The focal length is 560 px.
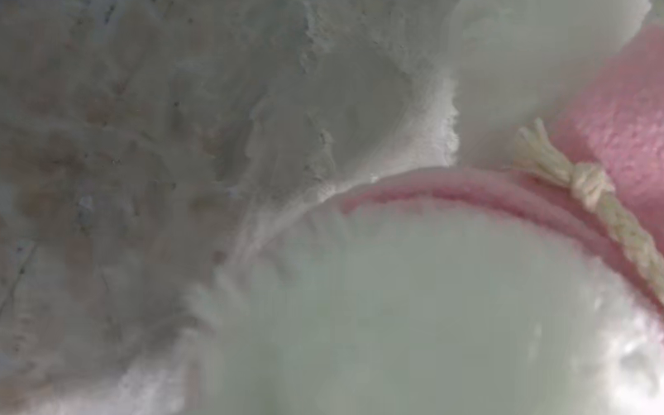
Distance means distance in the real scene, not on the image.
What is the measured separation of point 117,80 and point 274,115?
0.050 m

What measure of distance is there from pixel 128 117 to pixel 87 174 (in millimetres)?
15

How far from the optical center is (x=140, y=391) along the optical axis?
175mm

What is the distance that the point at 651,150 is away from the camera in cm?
9.0

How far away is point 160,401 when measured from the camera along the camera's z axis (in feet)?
0.593

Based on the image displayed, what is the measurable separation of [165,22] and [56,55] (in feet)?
0.086

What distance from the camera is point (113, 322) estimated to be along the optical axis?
0.535ft

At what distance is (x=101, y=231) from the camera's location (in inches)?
6.10

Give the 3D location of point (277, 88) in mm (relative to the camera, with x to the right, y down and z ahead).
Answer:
(-15, -35, 187)

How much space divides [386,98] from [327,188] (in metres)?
0.046

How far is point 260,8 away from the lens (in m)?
0.175

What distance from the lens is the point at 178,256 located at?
0.173 metres

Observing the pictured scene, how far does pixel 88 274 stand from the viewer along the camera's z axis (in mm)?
155

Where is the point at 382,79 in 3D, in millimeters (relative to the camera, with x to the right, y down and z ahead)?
(22, -49, 231)

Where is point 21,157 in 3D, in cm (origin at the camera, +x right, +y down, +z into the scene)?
(-6.0, -1.0, 13.8)

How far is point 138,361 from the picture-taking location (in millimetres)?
172
